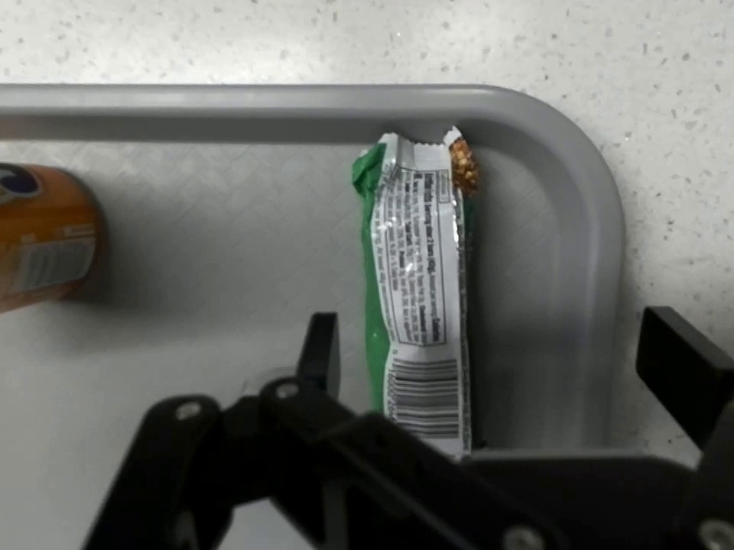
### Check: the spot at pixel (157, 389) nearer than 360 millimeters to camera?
yes

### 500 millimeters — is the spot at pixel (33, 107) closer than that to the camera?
yes

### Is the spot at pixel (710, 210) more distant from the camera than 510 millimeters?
no

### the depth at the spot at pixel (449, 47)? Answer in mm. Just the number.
211

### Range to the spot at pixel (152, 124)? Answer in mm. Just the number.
223

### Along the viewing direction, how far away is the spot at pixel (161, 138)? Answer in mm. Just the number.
229

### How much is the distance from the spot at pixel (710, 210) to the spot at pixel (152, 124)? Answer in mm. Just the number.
218

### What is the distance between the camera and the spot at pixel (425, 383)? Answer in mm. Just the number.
203

